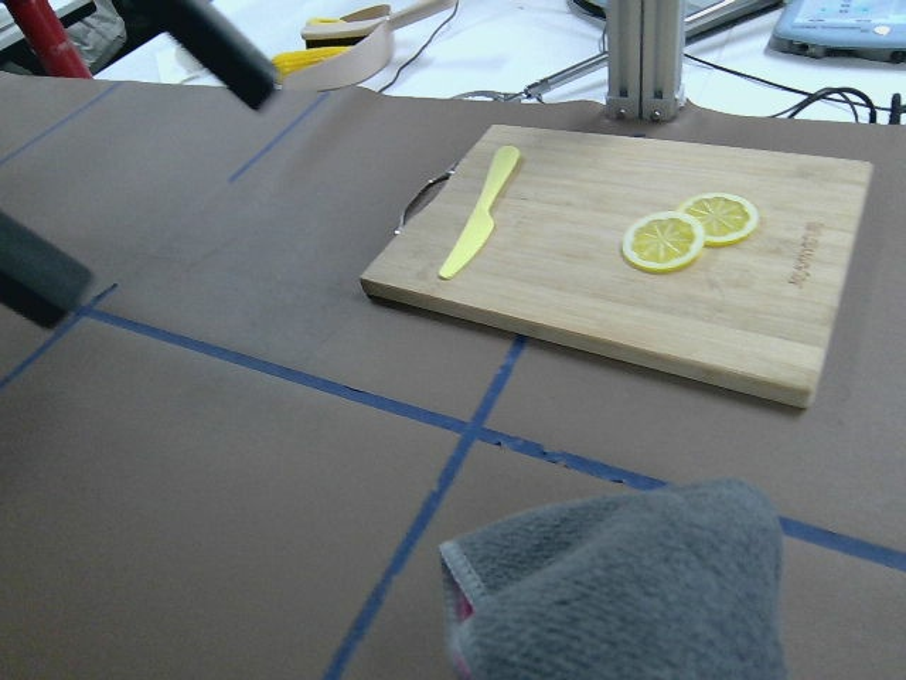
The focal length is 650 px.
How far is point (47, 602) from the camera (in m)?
0.391
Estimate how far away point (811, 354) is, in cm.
38.6
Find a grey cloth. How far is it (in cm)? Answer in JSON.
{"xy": [656, 584], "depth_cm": 16.0}
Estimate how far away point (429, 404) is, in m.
0.438
